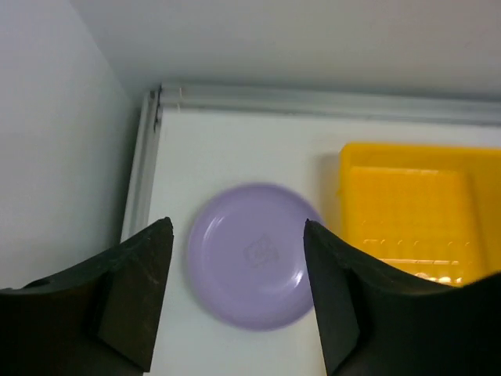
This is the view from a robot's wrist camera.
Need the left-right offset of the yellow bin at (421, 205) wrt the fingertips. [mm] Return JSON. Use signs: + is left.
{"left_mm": -266}
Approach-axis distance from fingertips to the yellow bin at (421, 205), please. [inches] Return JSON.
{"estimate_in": 7.7}
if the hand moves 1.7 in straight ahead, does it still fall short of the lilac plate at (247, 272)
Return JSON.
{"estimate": true}
